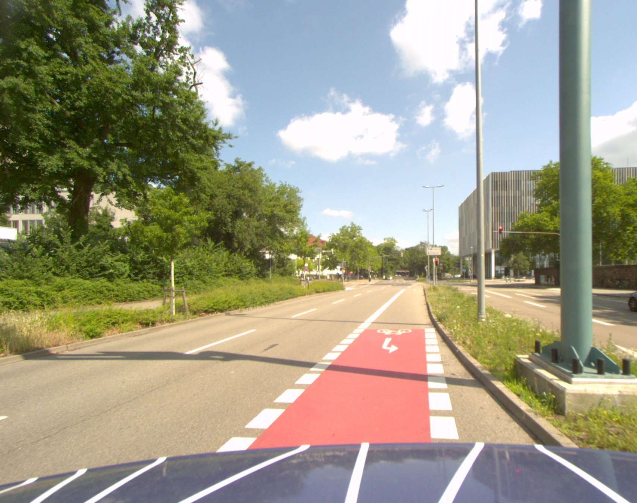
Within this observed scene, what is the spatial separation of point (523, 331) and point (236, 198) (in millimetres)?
25637

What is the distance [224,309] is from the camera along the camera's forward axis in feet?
47.8

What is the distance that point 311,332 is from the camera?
394 inches

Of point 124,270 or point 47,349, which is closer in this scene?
point 47,349

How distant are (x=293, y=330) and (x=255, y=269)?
72.1 feet

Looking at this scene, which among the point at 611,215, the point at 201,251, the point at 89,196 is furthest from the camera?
the point at 611,215

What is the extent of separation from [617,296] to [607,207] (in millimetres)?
16073

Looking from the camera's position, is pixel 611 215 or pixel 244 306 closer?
pixel 244 306

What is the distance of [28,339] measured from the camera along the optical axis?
8.32 meters

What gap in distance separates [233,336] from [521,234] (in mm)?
39803

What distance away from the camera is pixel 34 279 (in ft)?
51.4

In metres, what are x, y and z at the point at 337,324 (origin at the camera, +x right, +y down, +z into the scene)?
(0.70, 2.47, 11.26)

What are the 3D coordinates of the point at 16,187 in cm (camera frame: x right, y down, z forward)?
(-1310, -275, 1732)

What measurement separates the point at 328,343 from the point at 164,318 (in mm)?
6286

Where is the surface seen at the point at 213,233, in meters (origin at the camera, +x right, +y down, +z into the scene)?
(-8.96, -1.45, 31.71)

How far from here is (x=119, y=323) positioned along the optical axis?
10.5m

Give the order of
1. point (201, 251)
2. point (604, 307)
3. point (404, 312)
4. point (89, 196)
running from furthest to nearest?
point (201, 251) → point (89, 196) → point (604, 307) → point (404, 312)

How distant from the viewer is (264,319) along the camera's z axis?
1343 centimetres

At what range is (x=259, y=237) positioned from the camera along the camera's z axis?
33378 millimetres

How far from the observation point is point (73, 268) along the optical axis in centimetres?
1694

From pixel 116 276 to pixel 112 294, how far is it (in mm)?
1391

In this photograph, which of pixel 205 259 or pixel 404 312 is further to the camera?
pixel 205 259

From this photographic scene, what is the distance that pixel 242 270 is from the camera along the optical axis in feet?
97.1
